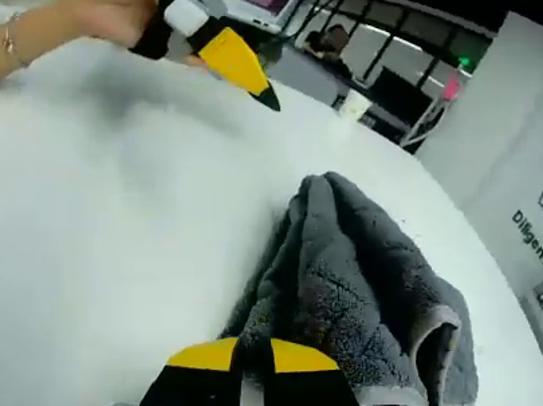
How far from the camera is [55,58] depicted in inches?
10.66

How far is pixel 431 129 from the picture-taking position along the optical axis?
231.6 centimetres

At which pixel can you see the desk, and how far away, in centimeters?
(27,279), 9.8 centimeters

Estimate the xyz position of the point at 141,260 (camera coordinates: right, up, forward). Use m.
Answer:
(-0.073, -0.033, 0.147)

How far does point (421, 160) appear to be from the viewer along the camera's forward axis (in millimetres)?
2485

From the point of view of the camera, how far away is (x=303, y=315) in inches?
4.94

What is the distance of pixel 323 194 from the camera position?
0.208 m

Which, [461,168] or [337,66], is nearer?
[461,168]

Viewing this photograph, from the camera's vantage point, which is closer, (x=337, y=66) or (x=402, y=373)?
(x=402, y=373)

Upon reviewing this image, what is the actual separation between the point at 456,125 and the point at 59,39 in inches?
111.66

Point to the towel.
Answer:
[362, 292]

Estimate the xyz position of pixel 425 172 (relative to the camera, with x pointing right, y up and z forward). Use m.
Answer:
(0.586, 0.119, 0.962)

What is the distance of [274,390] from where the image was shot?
0.071 metres

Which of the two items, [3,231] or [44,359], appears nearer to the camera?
[44,359]

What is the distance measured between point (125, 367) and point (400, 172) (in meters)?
0.703

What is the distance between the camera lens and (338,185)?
22.0cm

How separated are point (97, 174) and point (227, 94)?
0.305 metres

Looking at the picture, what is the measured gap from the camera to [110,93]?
0.868ft

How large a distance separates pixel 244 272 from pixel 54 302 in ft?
0.387
